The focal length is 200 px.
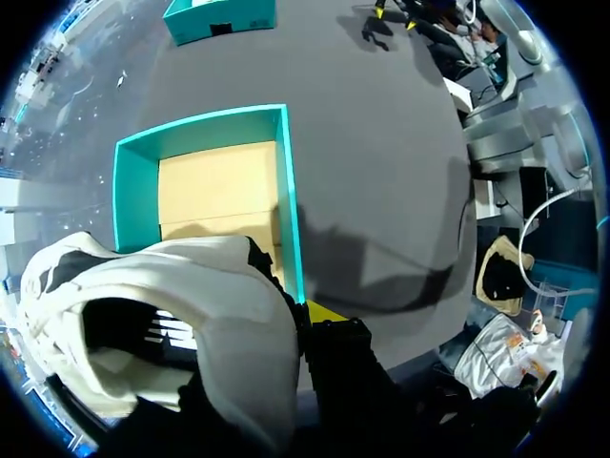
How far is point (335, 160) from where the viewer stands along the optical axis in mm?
407

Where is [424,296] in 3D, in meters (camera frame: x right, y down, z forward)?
(0.350, 0.188, 0.457)

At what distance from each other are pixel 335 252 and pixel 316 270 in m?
0.054

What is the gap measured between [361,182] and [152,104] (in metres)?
0.557

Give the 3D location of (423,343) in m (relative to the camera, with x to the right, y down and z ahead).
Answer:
(0.401, 0.369, 0.474)

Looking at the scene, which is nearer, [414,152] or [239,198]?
[239,198]

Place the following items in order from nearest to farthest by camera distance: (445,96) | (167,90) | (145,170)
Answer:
(145,170), (167,90), (445,96)

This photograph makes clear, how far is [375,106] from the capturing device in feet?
1.352

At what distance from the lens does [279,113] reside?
0.267 m

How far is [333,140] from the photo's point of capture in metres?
0.404

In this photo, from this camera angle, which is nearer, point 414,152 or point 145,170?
point 145,170

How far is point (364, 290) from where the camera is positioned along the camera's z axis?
43.1cm

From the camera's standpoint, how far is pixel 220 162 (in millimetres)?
373

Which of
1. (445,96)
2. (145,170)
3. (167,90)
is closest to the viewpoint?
(145,170)

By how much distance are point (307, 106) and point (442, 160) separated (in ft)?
1.318

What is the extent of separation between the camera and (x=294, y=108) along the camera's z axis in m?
0.390

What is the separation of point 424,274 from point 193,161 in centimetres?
62.0

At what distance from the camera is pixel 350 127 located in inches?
16.04

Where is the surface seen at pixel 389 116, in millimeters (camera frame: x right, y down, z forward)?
(231, -282, 418)

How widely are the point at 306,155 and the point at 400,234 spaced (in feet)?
0.926

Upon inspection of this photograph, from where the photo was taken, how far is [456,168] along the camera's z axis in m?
0.450

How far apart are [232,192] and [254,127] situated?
13.6cm

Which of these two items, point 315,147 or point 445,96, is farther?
point 445,96
